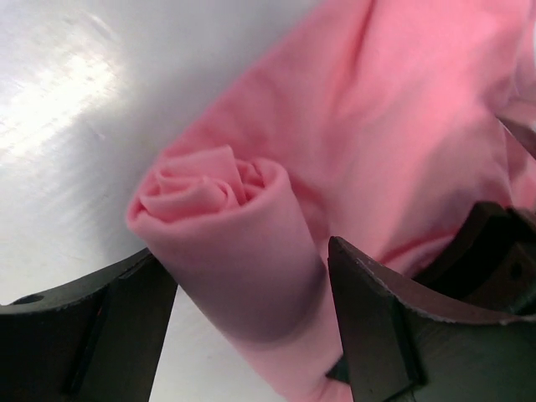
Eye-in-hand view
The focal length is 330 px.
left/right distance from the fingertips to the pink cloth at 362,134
52mm to the right.

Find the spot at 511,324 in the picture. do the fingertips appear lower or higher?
Higher.

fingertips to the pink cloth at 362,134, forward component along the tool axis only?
48mm.

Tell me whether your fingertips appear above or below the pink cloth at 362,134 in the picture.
Below.

